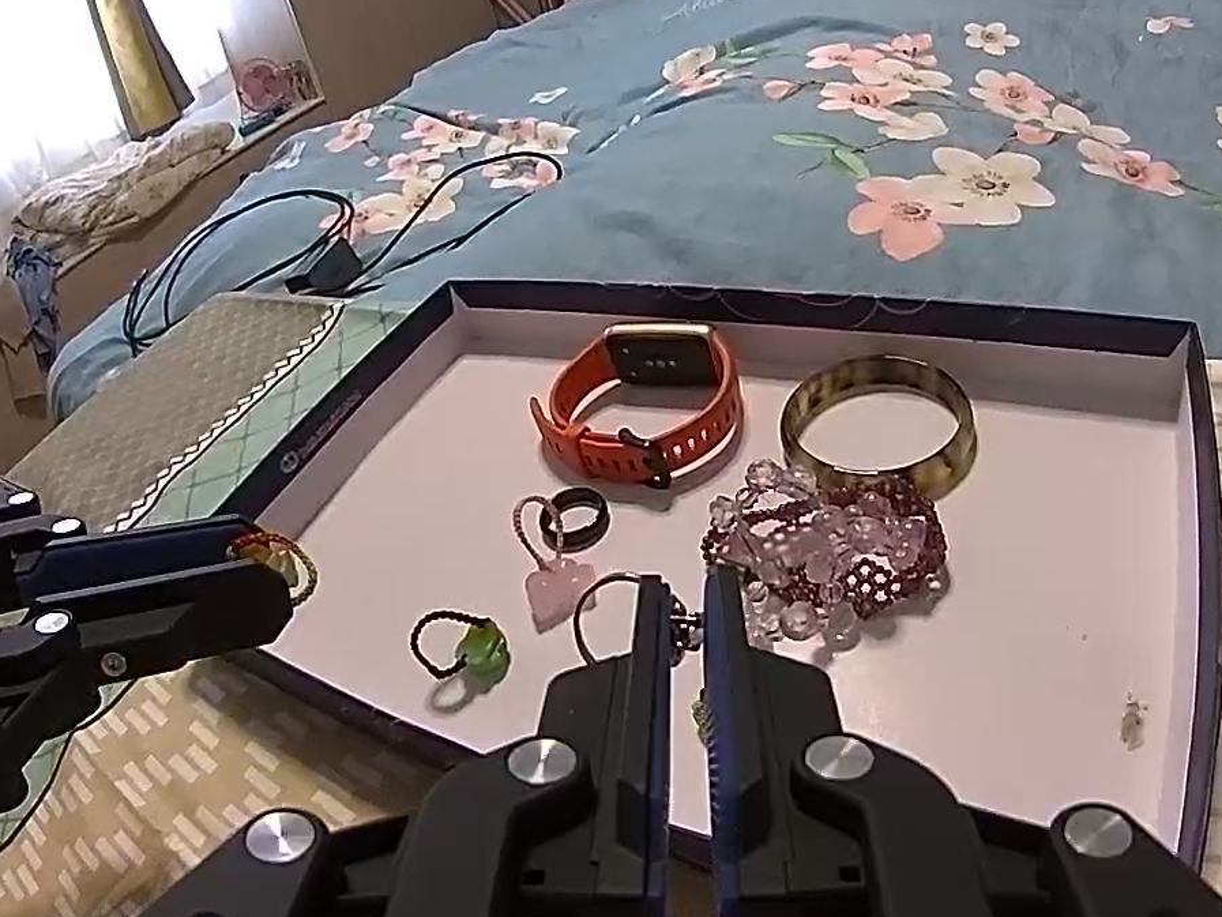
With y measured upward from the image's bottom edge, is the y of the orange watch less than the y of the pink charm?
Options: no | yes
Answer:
no
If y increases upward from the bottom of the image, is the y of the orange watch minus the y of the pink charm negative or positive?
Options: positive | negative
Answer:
positive
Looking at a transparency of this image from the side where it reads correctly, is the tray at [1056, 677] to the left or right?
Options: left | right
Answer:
right
